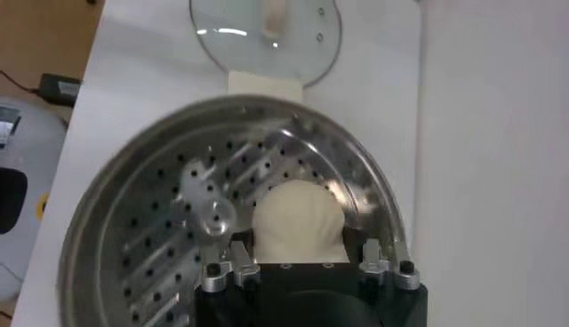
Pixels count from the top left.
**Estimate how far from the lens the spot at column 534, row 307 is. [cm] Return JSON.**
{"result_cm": 37.5}

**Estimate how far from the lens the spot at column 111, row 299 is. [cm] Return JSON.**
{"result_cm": 26.8}

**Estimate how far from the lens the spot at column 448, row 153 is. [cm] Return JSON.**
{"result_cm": 53.8}

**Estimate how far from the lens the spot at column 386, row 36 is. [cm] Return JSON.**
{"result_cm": 61.4}

